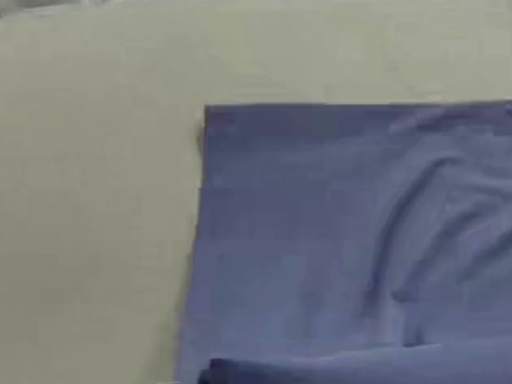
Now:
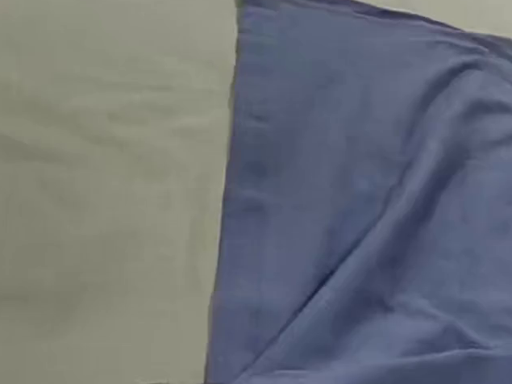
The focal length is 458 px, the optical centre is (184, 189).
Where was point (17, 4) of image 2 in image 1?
out of view
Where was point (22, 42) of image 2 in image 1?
out of view
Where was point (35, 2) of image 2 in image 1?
out of view
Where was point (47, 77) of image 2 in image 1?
out of view
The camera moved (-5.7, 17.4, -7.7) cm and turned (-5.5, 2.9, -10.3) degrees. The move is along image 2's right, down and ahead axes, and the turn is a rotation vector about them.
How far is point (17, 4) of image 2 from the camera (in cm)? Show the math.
Same point in image 1: out of view, so can't triangulate
Depth by eye ≈ 43.9 cm
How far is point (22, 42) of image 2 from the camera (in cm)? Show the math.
Same point in image 1: out of view, so can't triangulate
Depth by eye ≈ 37.4 cm
